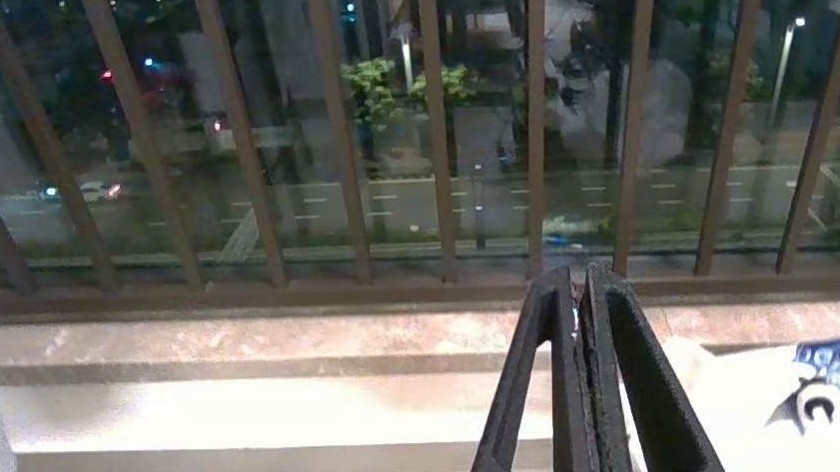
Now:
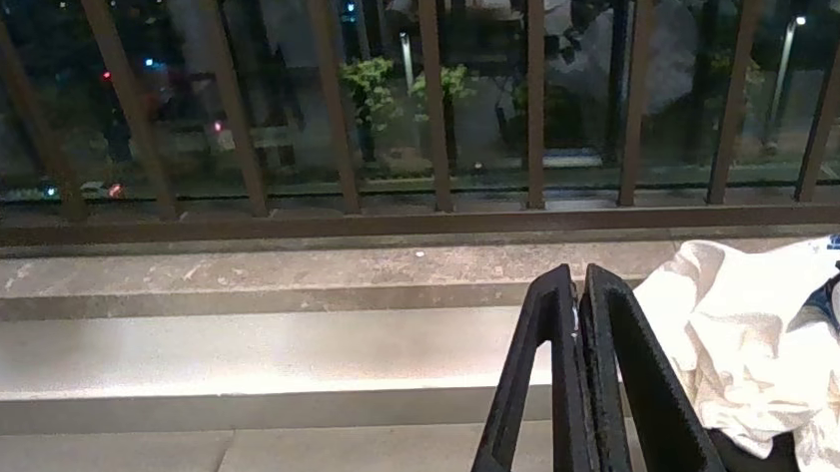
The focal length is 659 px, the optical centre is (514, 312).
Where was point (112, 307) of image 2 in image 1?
[144, 373]
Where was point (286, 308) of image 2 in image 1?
[304, 374]
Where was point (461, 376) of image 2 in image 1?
[465, 432]
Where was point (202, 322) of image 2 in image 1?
[226, 384]
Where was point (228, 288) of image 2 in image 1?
[251, 357]
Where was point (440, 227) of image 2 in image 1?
[447, 296]
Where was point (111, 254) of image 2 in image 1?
[141, 321]
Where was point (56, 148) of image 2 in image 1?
[93, 227]
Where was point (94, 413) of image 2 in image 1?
[123, 464]
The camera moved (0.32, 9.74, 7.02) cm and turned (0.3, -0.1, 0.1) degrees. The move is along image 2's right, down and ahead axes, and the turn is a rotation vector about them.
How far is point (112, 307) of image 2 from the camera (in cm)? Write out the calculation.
Match in image 1: (144, 373)
Lens distortion: small
With the camera's turn undone = (144, 373) rotated by (-0.3, 0.1, -0.1) degrees = (145, 377)
Parallax in y = 377 - 307 = 70 px
Pixels from centre = 377 - 312 = 65 px
Depth = (focal length * move down - pixels from centre * move ahead) / parallax = (659 * 9.74 - 65 * 7.02) / 70 = (6418.66 - 456.3) / 70 = 5962.36 / 70 = 85.2 cm
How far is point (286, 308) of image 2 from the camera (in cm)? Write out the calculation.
Match in image 1: (304, 374)
Lens distortion: small
With the camera's turn undone = (304, 374) rotated by (-0.3, 0.1, -0.1) degrees = (305, 378)
Parallax in y = 378 - 308 = 70 px
Pixels from centre = 378 - 312 = 66 px
Depth = (focal length * move down - pixels from centre * move ahead) / parallax = (659 * 9.74 - 66 * 7.02) / 70 = (6418.66 - 463.32) / 70 = 5955.34 / 70 = 85.1 cm
